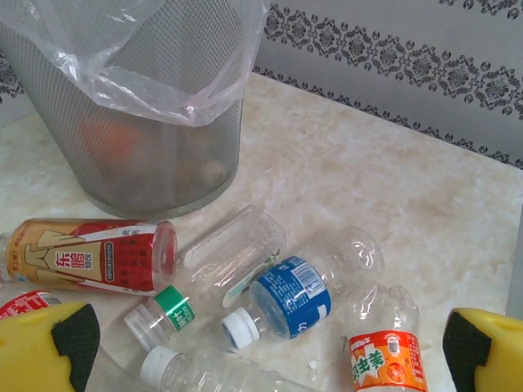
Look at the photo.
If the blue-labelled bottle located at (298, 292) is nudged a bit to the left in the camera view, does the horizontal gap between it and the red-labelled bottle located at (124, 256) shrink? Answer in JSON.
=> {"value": "yes"}
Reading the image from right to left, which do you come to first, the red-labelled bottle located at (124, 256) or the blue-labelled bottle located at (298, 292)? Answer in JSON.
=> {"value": "the blue-labelled bottle"}
